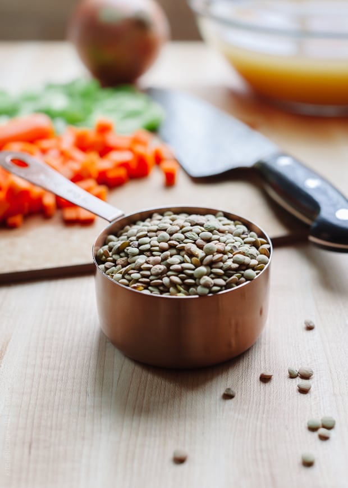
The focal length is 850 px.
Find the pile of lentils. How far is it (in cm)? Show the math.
Position in the image: (184, 254)
Opposite edges: (96, 256), (268, 251)
Span in pixels = sqrt((268 - 96)**2 + (256 - 251)**2) = 172 px
Real span ~ 8.0 cm
Depth = focal length * real span / span in pixels = 850 * 8.0 / 172 = 39.5 cm
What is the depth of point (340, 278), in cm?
45.4
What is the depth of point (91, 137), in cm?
58.0
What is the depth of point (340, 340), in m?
0.408
